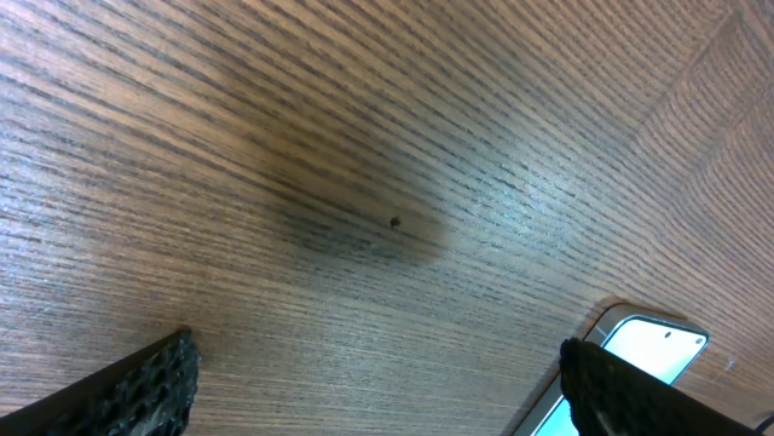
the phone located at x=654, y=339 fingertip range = 131 millimetres
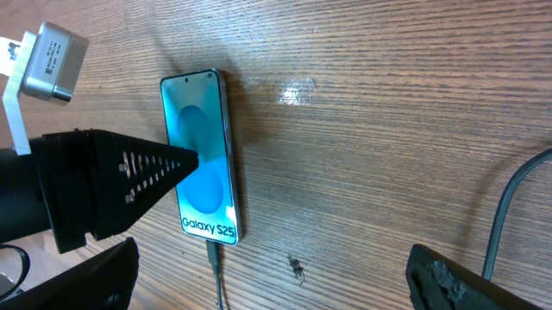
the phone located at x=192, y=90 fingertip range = 165 millimetres
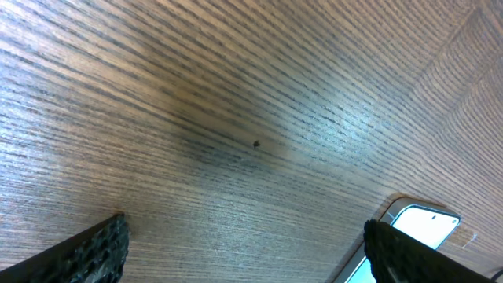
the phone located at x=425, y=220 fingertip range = 131 millimetres
